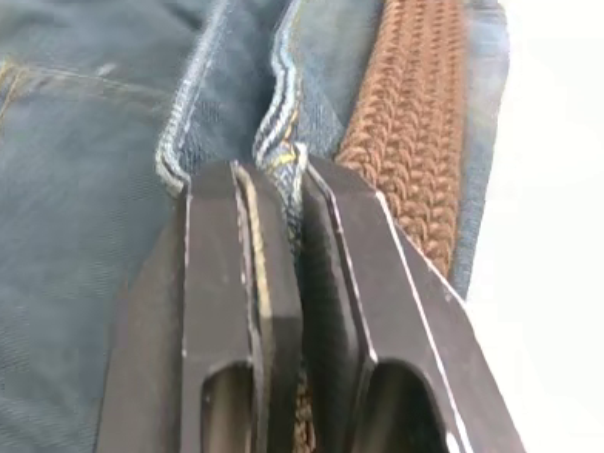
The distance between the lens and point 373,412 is 6.4 centimetres.
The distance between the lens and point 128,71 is 18.0 centimetres.
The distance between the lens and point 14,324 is 14.5 centimetres.
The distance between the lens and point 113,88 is 17.9 centimetres.
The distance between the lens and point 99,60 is 18.2 centimetres.
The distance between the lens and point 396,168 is 12.6 centimetres.
